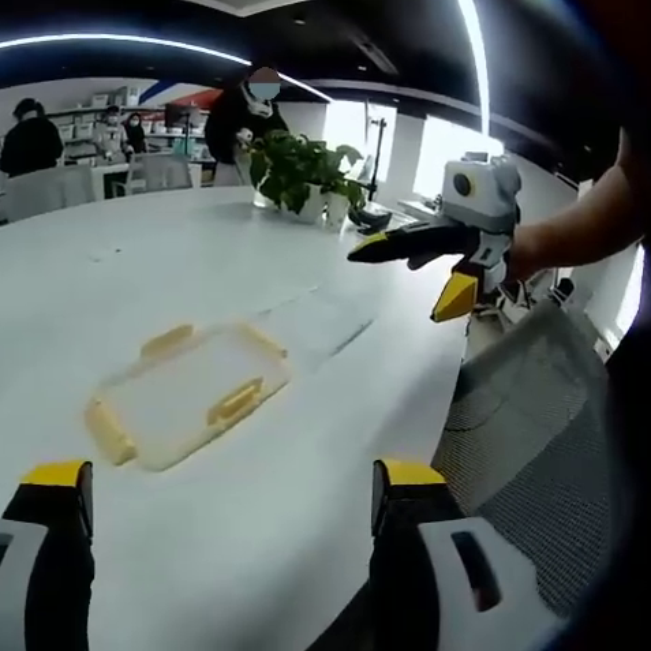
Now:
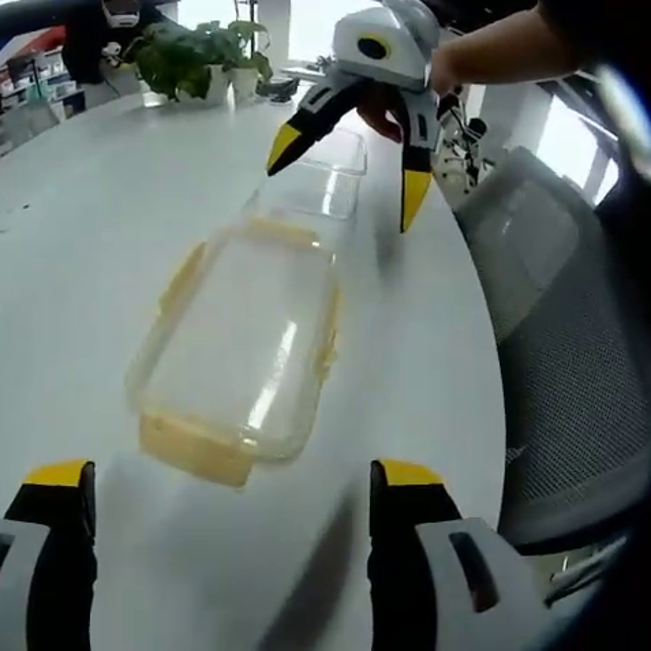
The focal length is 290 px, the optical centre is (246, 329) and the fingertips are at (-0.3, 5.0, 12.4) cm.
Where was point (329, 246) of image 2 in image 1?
[290, 365]
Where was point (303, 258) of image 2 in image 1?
[264, 366]
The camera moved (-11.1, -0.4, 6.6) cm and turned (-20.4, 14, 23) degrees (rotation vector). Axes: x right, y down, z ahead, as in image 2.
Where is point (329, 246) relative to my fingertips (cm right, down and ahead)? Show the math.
Same point in image 1: (290, 365)
Lens distortion: small
Without the rotation = (290, 365) rotated by (20.4, -14, -23) degrees = (210, 257)
Shift in x = 210 - 329 = -119 px
Pixels from centre = 210 - 246 = -36 px
Depth = (focal length * move right - pixels from centre * move ahead) / shift = (290 * (-11.1) - (-36) * 6.6) / (-119) = (-3219 - (-237.6)) / (-119) = -2981.4 / (-119) = 25.1 cm
Right of the camera: about 7.6 cm
Down from the camera: about -7.6 cm
Offset = (right, down, depth) - fingertips = (7.6, -7.6, 25.1) - (-0.3, 5.0, 12.4) = (7.9, -12.6, 12.7) cm
Between the fingers? no
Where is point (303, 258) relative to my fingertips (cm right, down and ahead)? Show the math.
Same point in image 1: (264, 366)
Lens distortion: small
Without the rotation = (264, 366) rotated by (20.4, -14, -23) degrees = (186, 268)
Shift in x = 186 - 303 = -117 px
Pixels from centre = 186 - 246 = -60 px
Depth = (focal length * move right - pixels from centre * move ahead) / shift = (290 * (-11.1) - (-60) * 6.6) / (-117) = (-3219 - (-396)) / (-117) = -2823 / (-117) = 24.1 cm
Right of the camera: about 4.9 cm
Down from the camera: about -6.1 cm
Offset = (right, down, depth) - fingertips = (4.9, -6.1, 24.1) - (-0.3, 5.0, 12.4) = (5.2, -11.1, 11.7) cm
Between the fingers? no
